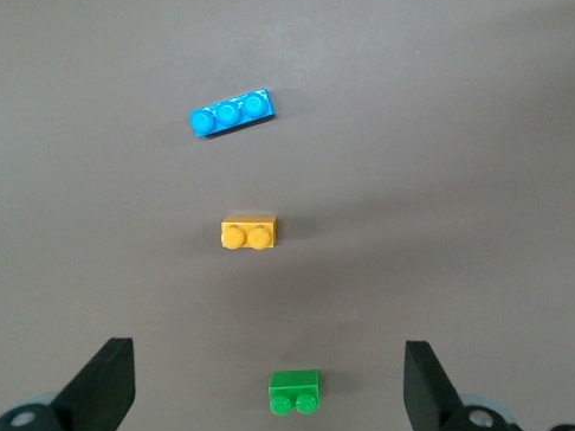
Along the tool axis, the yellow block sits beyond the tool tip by 384 millimetres.
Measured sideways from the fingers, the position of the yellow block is 56 millimetres left.
